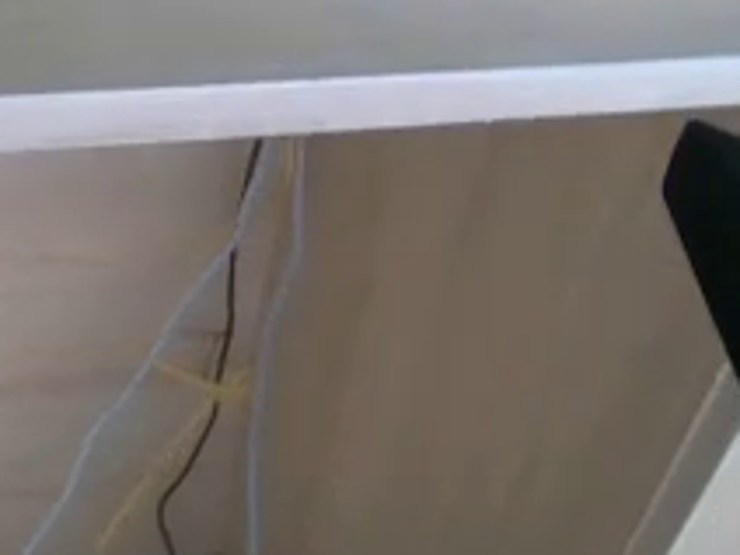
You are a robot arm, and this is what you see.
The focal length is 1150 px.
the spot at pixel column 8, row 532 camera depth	110.4 cm
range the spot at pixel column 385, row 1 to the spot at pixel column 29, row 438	77.1 cm
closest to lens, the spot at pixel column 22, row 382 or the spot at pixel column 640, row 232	the spot at pixel column 640, row 232
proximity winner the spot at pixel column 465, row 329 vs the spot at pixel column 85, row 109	the spot at pixel column 85, row 109
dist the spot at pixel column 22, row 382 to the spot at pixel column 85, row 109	73.2 cm
